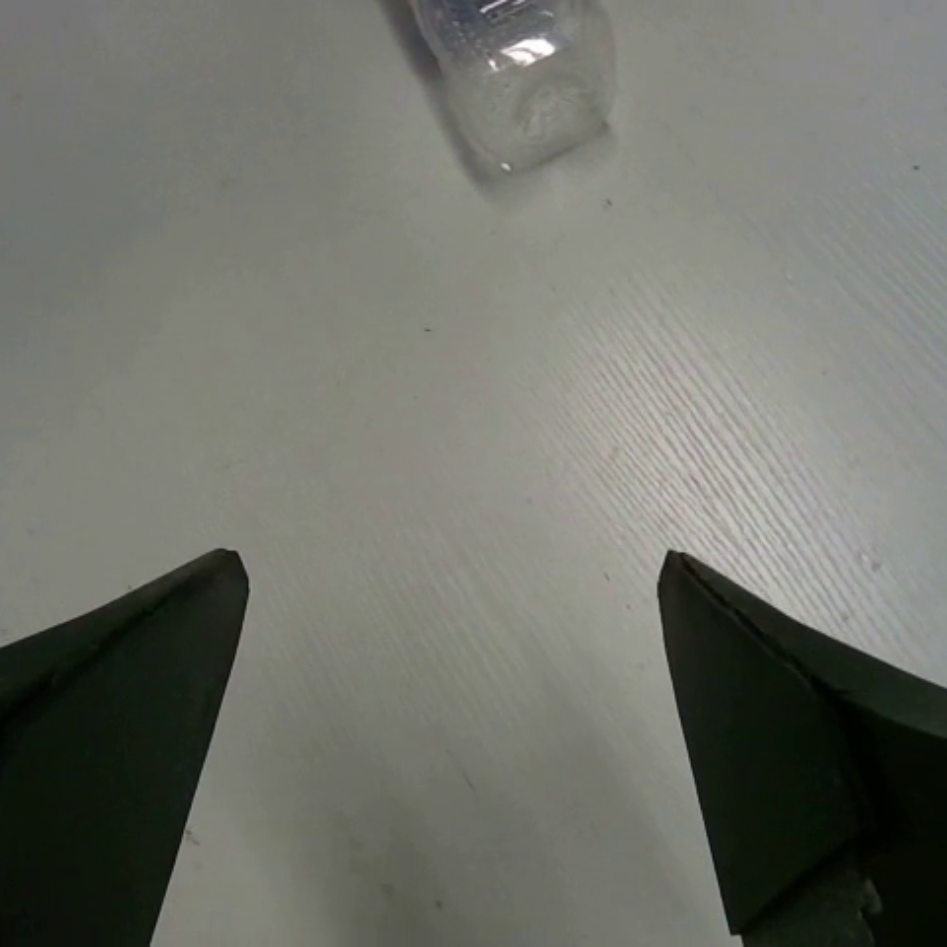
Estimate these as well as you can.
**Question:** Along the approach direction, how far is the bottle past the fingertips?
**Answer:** 244 mm

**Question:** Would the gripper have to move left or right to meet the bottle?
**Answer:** right

